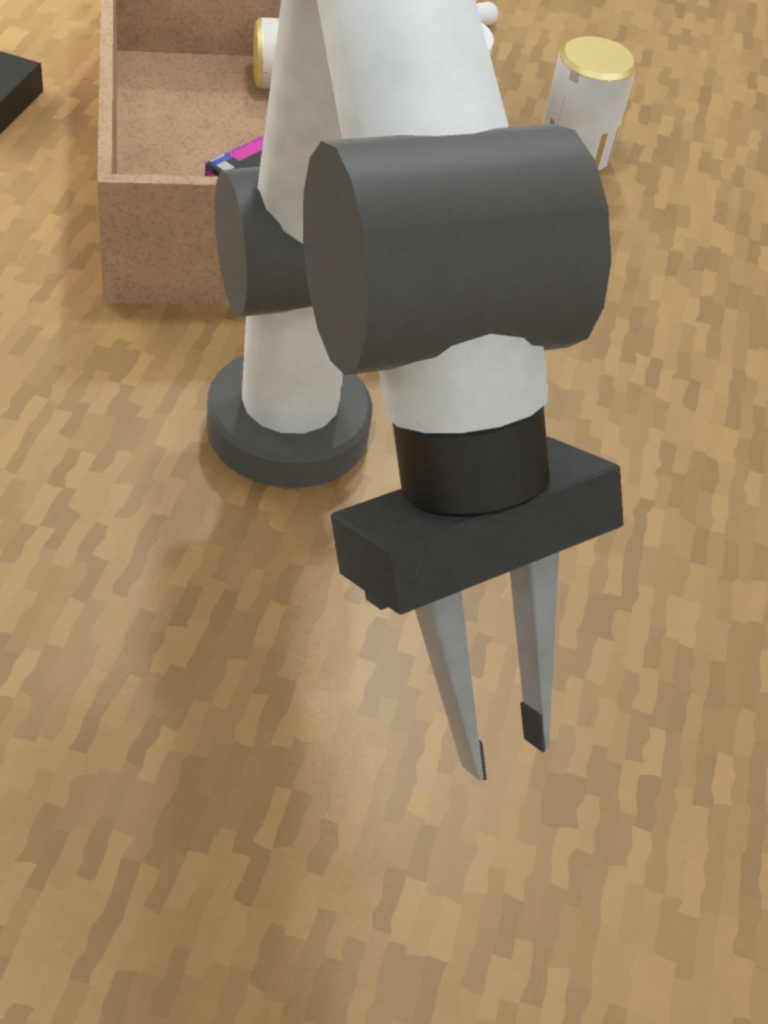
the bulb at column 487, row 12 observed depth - 4.8 ft
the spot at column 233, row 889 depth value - 2.6 ft
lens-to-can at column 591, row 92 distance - 4.1 ft
